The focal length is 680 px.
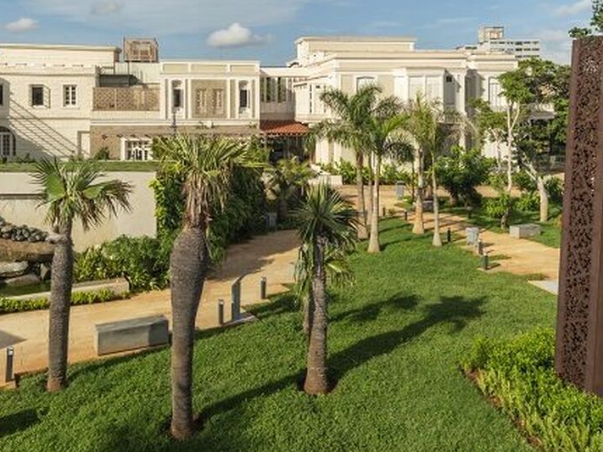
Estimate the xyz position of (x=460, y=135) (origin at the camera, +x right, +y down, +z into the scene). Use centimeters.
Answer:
(1142, -651, 4916)

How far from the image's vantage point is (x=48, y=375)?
42.8ft

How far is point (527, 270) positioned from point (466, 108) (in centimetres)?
2891

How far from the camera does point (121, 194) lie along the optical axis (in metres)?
13.3

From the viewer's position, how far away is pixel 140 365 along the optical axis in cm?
1416

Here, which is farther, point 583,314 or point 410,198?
point 410,198

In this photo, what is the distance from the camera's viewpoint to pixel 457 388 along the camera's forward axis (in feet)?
42.1

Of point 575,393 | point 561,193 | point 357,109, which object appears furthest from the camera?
point 561,193

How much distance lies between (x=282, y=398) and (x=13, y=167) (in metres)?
17.0

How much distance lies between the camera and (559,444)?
10441mm

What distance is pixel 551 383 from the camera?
11.8 metres

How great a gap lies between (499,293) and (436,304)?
8.07ft

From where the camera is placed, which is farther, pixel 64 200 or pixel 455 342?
pixel 455 342

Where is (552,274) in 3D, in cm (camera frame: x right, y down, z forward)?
(829, 160, 2282)

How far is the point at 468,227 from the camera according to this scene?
30.9 metres

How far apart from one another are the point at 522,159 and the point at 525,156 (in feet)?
1.19

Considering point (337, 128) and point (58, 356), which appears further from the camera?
point (337, 128)

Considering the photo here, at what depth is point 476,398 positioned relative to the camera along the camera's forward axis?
12486mm

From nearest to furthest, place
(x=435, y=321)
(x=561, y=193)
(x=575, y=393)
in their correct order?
(x=575, y=393) → (x=435, y=321) → (x=561, y=193)

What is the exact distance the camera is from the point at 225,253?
2590 centimetres

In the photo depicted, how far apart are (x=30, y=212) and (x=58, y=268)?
11.7 m

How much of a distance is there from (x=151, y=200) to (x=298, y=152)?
31478mm

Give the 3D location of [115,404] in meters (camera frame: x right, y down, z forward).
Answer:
(-3.37, 3.23, 12.12)
